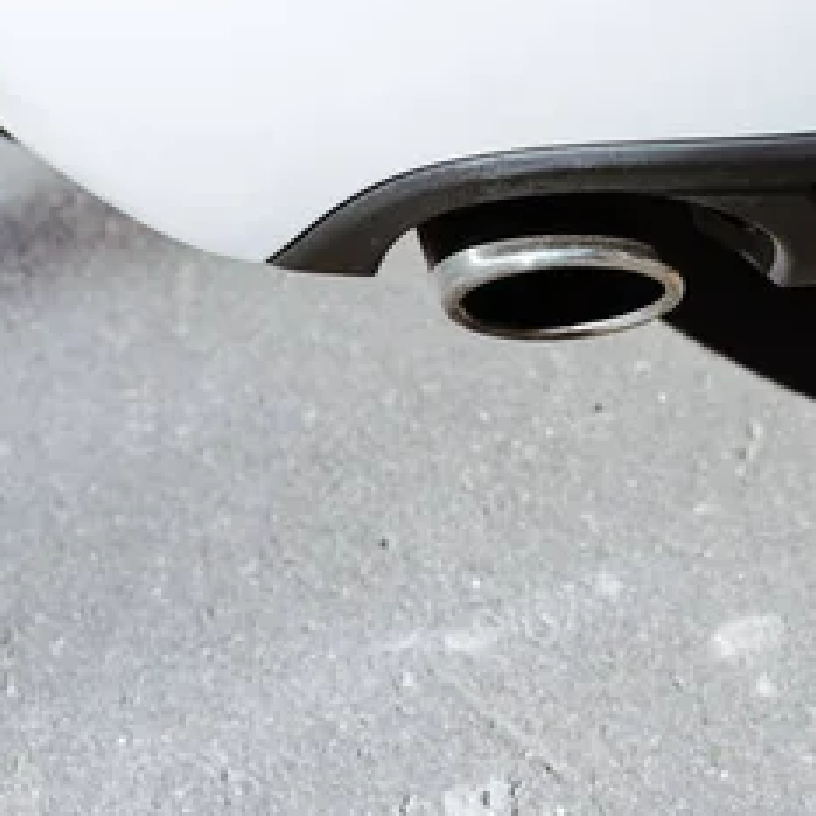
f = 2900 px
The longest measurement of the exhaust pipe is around 3.9 inches.
